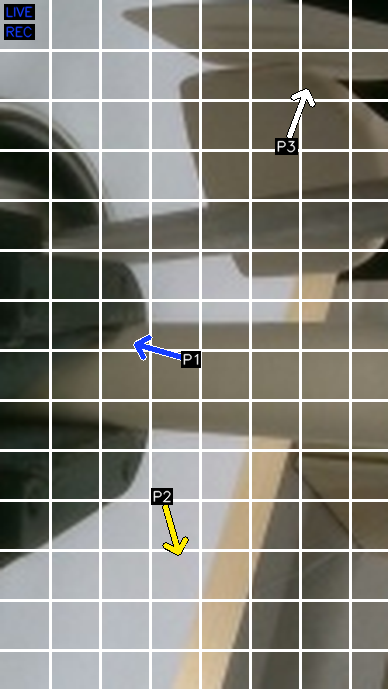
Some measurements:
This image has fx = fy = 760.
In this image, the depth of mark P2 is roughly 45 cm.
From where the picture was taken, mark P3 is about 28 cm away.
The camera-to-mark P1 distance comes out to 8 cm.
